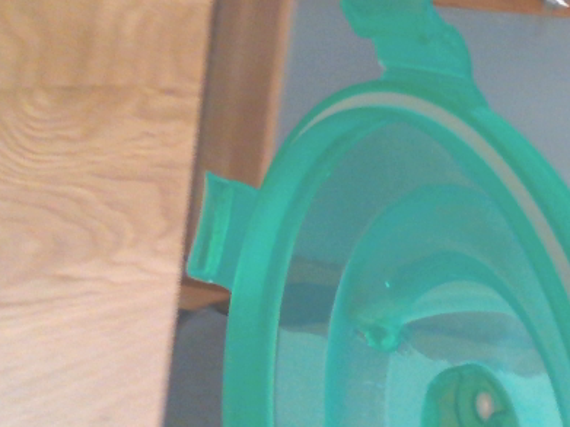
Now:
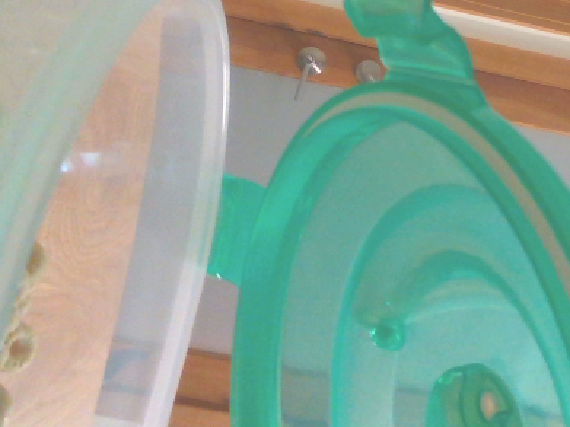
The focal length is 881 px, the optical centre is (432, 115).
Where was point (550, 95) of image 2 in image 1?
out of view
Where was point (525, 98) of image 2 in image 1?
out of view
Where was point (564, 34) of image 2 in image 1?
out of view
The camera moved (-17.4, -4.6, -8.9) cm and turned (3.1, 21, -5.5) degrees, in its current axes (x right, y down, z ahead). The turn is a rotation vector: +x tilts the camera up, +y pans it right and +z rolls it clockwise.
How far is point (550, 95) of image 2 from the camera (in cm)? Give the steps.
Same point in image 1: out of view, so can't triangulate
Estimated depth ≈ 235.7 cm
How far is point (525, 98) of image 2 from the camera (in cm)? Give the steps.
Same point in image 1: out of view, so can't triangulate
Estimated depth ≈ 235.6 cm
